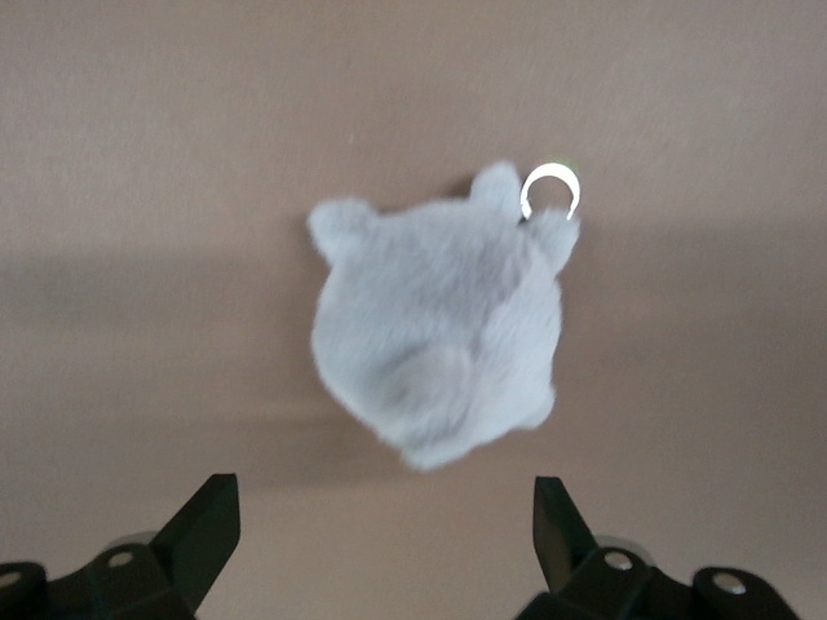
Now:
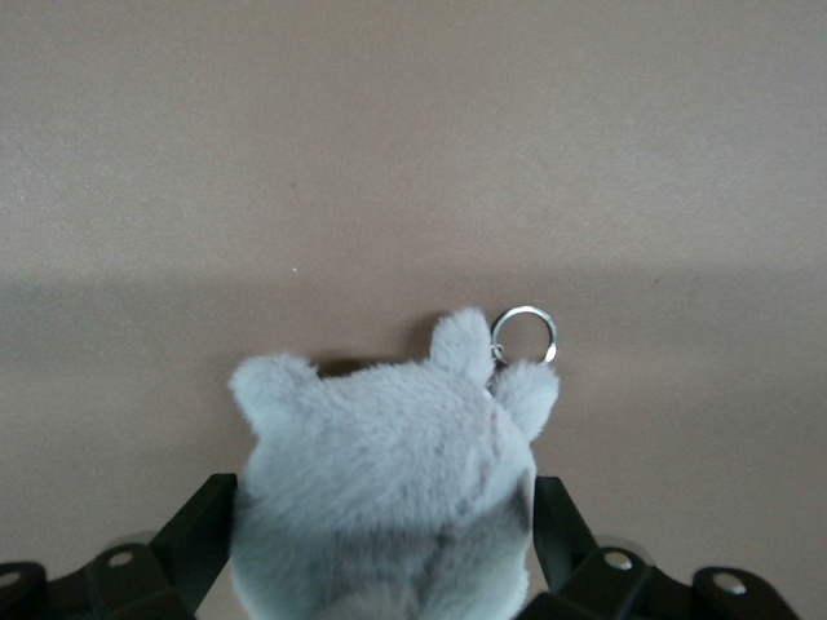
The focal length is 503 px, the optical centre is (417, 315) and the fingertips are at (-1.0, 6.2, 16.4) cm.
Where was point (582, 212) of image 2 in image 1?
[601, 81]
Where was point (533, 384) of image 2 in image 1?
[557, 224]
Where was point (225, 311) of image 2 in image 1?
[295, 174]
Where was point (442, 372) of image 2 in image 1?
[481, 206]
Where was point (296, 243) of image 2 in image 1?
[352, 113]
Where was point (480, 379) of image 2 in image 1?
[513, 217]
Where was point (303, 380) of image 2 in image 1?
[369, 212]
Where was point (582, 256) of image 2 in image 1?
[601, 120]
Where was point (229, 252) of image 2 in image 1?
[295, 122]
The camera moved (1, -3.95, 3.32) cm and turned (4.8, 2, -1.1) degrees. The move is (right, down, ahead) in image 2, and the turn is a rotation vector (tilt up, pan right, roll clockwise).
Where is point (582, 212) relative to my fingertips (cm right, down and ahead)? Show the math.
In image 1: (601, 81)
Lens distortion: small
Without the rotation = (601, 81) rotated by (-4.8, -2, 1.1) degrees = (579, 136)
Shift in y = 136 - 212 = -76 px
Pixels from centre = 136 - 315 = -179 px
Depth = (focal length * move down - pixels from centre * move ahead) / shift = (503 * (-3.95) - (-179) * 3.32) / (-76) = (-1986.85 - (-594.28)) / (-76) = -1392.57 / (-76) = 18.3 cm
Right of the camera = (x - centre x) * depth / focal length = (582 - 417) * 18.3 / 503 = 6.0 cm
Down from the camera = (y - centre y) * depth / focal length = (212 - 315) * 18.3 / 503 = -3.7 cm
From the fingertips = (right, down, depth) - fingertips = (6.0, -3.7, 18.3) - (-1.0, 6.2, 16.4) = (7.0, -9.9, 1.9) cm
Between the fingers? no
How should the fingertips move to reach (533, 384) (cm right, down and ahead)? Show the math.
In image 1: (557, 224)
Lens distortion: small
Without the rotation = (557, 224) rotated by (-4.8, -2, 1.1) degrees = (538, 270)
Shift in y = 270 - 384 = -114 px
Pixels from centre = 270 - 315 = -45 px
Depth = (focal length * move down - pixels from centre * move ahead) / shift = (503 * (-3.95) - (-45) * 3.32) / (-114) = (-1986.85 - (-149.4)) / (-114) = -1837.45 / (-114) = 16.1 cm
Right of the camera = (x - centre x) * depth / focal length = (533 - 417) * 16.1 / 503 = 3.7 cm
Down from the camera = (y - centre y) * depth / focal length = (384 - 315) * 16.1 / 503 = 2.2 cm
From the fingertips = (right, down, depth) - fingertips = (3.7, 2.2, 16.1) - (-1.0, 6.2, 16.4) = (4.7, -4.0, -0.3) cm
Between the fingers? no
